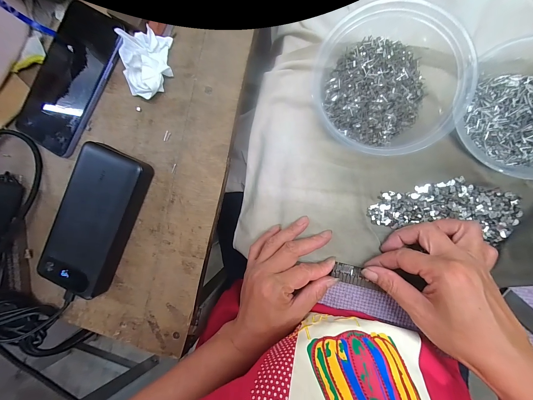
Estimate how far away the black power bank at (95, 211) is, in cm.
24.8
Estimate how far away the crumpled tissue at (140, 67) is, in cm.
23.6
